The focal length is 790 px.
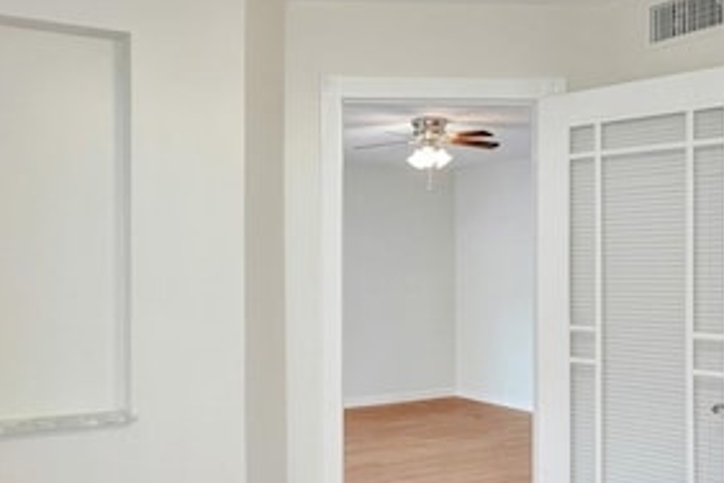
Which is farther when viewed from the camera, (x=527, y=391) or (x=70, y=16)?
(x=527, y=391)

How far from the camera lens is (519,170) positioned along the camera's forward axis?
8.47 metres

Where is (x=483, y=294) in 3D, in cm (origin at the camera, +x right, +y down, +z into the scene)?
(131, 61, 891)

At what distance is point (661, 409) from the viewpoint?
3.12 metres

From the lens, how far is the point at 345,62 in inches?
135

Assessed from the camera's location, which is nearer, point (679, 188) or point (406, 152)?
point (679, 188)

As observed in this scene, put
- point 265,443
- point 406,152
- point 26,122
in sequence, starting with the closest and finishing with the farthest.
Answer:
point 26,122, point 265,443, point 406,152

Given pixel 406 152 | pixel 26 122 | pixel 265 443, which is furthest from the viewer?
pixel 406 152

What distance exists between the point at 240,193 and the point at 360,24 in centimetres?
109

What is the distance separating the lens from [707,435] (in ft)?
9.87

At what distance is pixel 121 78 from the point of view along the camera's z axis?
264cm

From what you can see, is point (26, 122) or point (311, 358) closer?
point (26, 122)

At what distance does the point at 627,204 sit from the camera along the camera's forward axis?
3246mm

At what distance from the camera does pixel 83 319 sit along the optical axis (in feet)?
8.31

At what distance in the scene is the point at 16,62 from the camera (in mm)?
2462

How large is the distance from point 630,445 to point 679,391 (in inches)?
12.0

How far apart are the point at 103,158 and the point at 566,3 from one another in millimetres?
2114

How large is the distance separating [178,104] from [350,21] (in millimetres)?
1049

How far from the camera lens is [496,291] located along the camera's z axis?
8.73m

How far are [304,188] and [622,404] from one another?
1.55 m

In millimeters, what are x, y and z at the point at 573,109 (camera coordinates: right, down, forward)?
(853, -534, 3394)

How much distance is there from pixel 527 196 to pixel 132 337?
6.29 metres

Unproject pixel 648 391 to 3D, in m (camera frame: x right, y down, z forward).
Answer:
(1.10, 0.59, 3.16)
